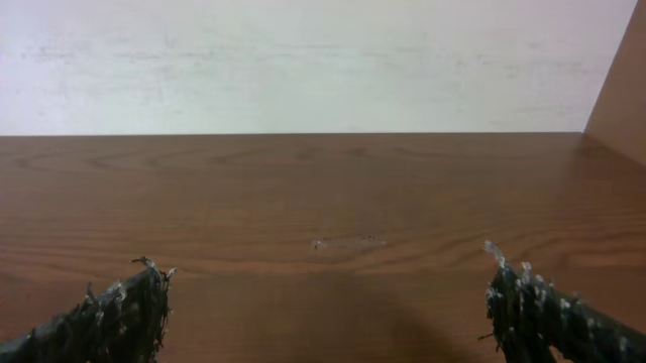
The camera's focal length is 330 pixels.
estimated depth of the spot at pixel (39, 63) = 53.6 centimetres
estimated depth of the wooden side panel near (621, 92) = 57.3 centimetres
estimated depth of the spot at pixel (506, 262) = 33.6 centimetres
